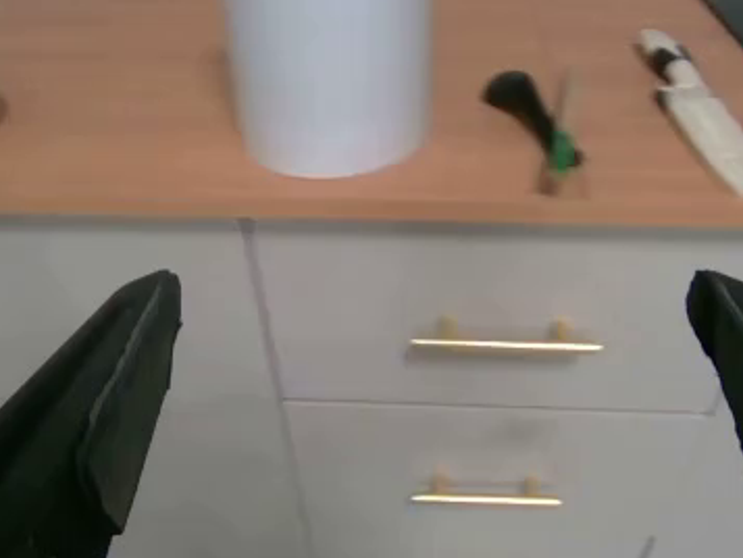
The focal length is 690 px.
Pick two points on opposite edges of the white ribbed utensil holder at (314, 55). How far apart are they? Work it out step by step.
True size ~ 13.3 cm
Edge pixels: (227, 55), (427, 55)
Size in pixels = 427 - 227 = 200 px
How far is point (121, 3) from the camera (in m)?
0.721
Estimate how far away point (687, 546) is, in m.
0.810
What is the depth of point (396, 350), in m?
0.585
